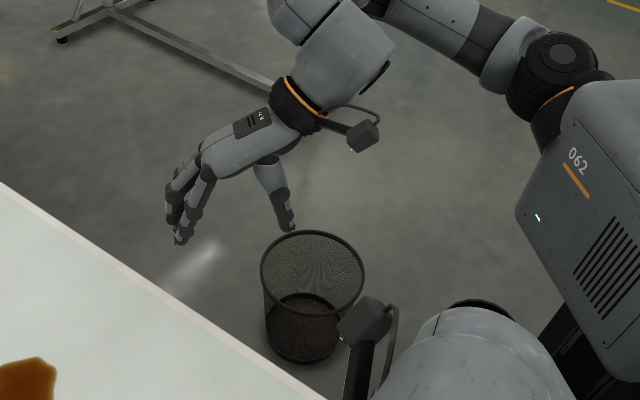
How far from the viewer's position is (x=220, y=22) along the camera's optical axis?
2693mm

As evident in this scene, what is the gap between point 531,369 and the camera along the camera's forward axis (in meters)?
0.23

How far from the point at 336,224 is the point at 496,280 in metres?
0.55

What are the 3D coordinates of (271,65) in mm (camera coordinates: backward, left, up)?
(-2482, 217, 601)

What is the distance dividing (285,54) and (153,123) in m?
0.75

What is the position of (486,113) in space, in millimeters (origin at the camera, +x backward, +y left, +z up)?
(-2399, -719, 374)

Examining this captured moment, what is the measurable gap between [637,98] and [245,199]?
55.85 inches

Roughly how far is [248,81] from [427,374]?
2.21 m

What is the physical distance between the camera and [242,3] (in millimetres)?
2845

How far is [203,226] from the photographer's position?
5.905ft

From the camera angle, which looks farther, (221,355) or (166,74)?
(166,74)

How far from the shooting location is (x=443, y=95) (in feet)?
8.07

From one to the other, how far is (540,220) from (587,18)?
9.492 feet

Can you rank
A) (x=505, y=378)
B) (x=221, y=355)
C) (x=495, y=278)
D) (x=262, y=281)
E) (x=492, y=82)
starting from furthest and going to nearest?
(x=495, y=278) > (x=262, y=281) > (x=492, y=82) > (x=221, y=355) > (x=505, y=378)

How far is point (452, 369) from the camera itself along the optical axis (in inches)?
8.14

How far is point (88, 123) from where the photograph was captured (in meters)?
2.09

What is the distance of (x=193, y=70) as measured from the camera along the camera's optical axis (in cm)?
239.3

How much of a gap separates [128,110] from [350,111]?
88.5 centimetres

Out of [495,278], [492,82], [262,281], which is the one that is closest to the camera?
[492,82]

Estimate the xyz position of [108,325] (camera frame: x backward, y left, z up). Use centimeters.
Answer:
(-70.1, 26.7, -15.8)

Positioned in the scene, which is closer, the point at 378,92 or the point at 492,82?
the point at 492,82

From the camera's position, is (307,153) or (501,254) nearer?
(501,254)

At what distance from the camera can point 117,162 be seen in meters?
1.96
